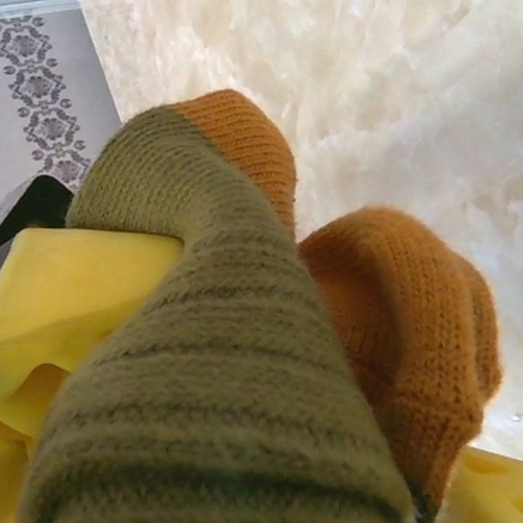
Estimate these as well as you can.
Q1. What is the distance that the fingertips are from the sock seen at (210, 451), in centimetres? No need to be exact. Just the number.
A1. 4

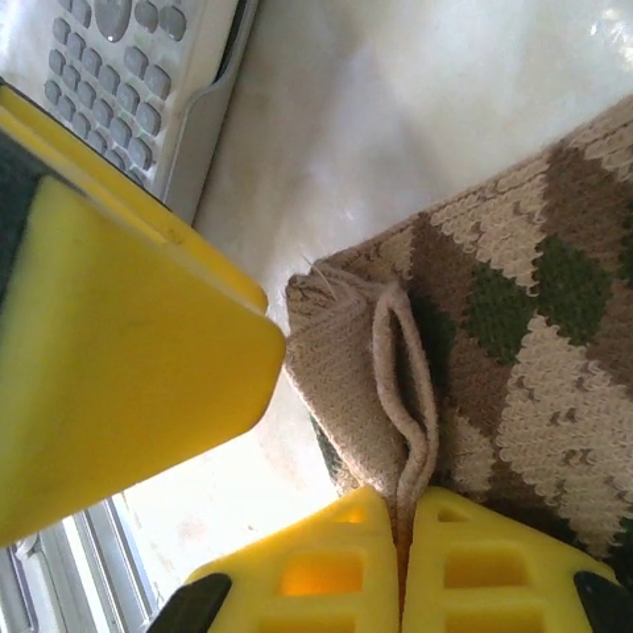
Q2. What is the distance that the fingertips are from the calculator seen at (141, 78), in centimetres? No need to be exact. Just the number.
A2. 12

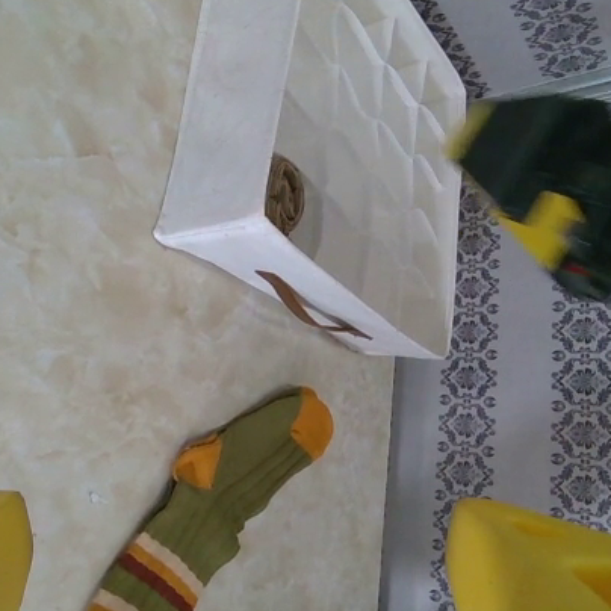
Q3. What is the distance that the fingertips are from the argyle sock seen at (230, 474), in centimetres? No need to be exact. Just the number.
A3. 41

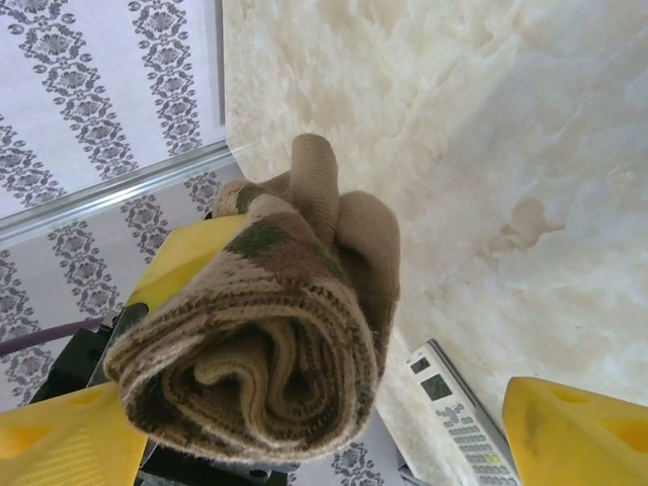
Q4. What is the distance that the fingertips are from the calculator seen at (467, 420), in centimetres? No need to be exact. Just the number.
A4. 35

